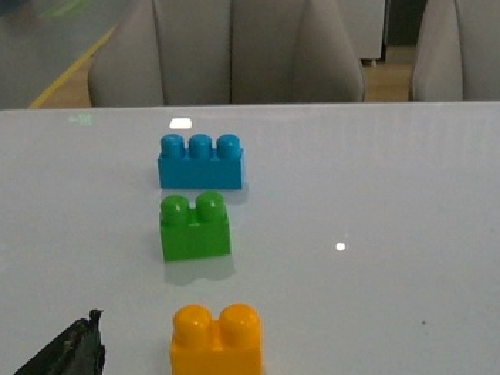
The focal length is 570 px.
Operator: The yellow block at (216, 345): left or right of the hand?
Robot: Left, as far as I can tell.
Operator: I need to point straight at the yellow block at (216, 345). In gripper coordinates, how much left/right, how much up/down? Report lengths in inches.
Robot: Shift 1.7 inches left and 8.4 inches down.
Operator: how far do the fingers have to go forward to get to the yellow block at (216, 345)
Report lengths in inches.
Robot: 7.9 inches.
